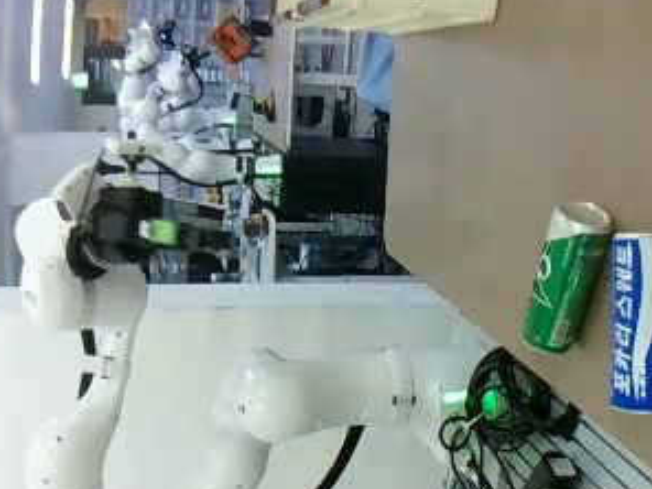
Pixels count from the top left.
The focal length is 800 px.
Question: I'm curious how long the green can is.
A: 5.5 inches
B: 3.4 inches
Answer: A

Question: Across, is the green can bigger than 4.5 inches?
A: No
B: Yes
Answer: A

